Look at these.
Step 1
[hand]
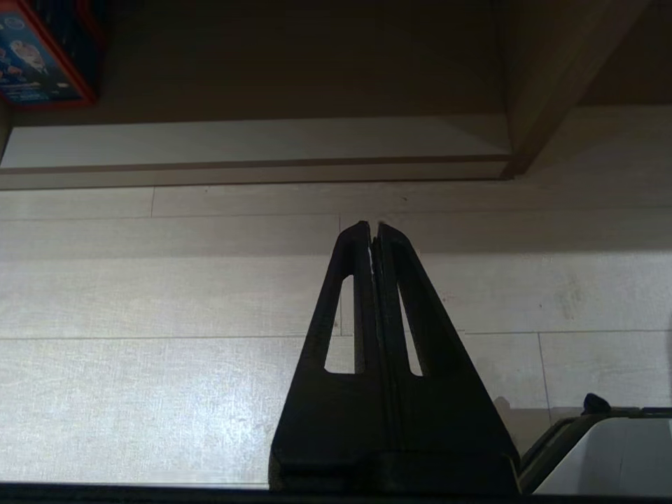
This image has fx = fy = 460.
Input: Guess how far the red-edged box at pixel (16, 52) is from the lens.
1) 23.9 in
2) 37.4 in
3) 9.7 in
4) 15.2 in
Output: 1
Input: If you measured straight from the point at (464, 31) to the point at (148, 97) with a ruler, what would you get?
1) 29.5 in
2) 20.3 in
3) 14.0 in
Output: 2
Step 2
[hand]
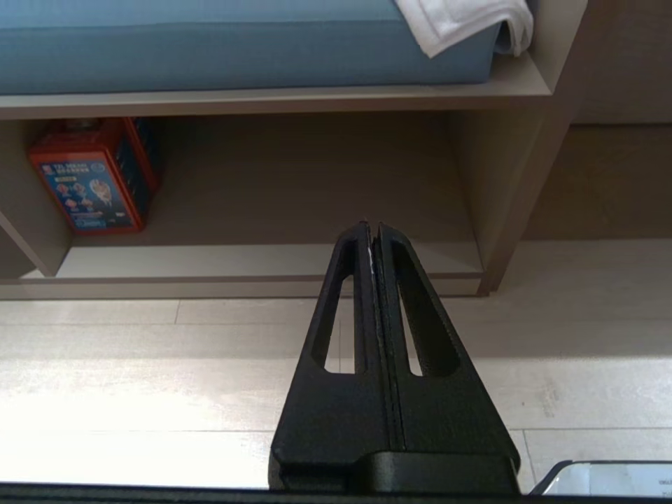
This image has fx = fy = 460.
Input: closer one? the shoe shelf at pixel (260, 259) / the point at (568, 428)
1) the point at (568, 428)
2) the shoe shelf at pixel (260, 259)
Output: 1
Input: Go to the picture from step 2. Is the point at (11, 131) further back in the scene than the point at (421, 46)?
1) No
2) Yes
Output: 2
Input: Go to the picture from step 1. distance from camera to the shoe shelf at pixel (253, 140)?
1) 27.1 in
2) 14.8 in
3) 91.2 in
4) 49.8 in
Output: 1
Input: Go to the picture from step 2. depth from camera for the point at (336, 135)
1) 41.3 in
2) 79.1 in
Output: 1
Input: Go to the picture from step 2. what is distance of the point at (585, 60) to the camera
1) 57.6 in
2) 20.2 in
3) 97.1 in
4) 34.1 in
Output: 2
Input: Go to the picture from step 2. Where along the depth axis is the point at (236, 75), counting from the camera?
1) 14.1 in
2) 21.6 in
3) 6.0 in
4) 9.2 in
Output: 2
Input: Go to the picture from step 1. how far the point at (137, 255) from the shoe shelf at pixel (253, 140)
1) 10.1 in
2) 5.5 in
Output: 1
